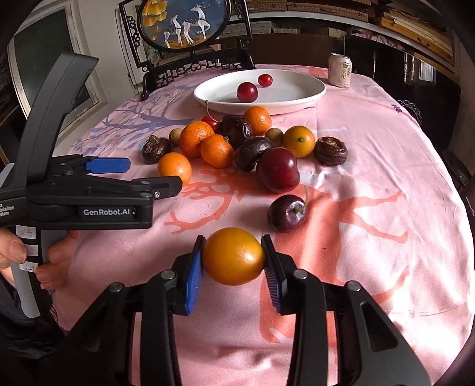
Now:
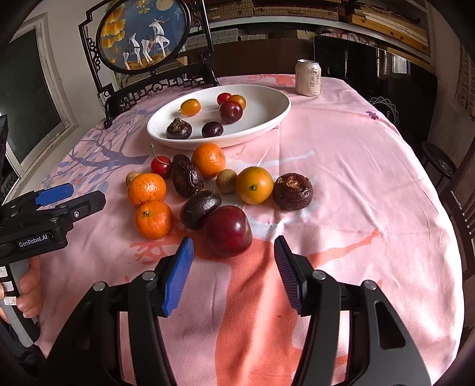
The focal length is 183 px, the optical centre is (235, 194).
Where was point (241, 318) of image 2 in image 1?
[290, 247]
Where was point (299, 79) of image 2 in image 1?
[332, 70]
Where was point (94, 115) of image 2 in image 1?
[124, 94]
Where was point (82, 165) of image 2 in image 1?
[119, 129]
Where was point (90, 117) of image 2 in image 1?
[120, 95]
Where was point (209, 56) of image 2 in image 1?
[247, 43]
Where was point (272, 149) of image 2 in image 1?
[310, 122]
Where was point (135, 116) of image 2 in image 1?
[174, 90]
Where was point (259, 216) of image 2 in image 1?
[303, 167]
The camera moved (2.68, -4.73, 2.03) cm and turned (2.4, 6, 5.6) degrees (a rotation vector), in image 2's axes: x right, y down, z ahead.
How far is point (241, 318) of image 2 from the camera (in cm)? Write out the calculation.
Same point in image 1: (290, 247)
Lens distortion: too large to triangulate
Depth by eye ~ 11.0 cm
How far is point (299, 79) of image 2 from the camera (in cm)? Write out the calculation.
Same point in image 1: (332, 70)
Lens distortion: too large to triangulate
Depth by eye ~ 35.6 cm
